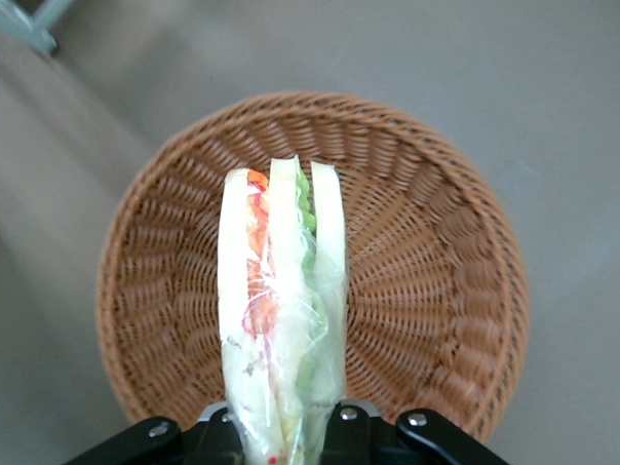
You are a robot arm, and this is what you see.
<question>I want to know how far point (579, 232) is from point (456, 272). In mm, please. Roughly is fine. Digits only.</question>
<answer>103</answer>
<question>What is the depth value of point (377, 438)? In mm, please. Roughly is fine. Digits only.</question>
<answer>106</answer>
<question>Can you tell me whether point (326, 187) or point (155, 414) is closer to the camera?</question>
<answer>point (326, 187)</answer>
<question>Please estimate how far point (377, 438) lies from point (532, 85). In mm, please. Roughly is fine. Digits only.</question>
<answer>297</answer>
